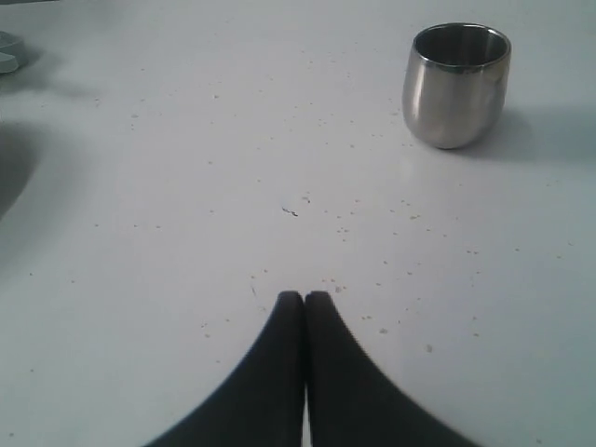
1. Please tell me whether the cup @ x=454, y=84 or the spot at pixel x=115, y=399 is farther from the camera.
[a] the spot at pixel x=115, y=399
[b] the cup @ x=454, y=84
[b]
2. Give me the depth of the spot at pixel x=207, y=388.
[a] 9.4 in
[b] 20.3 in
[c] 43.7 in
[a]
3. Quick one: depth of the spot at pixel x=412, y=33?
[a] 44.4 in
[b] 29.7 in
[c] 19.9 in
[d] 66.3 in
[c]
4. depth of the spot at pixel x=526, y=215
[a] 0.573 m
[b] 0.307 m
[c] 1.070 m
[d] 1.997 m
[b]
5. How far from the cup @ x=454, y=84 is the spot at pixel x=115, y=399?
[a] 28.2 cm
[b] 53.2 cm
[a]
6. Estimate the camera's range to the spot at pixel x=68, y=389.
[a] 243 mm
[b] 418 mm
[a]
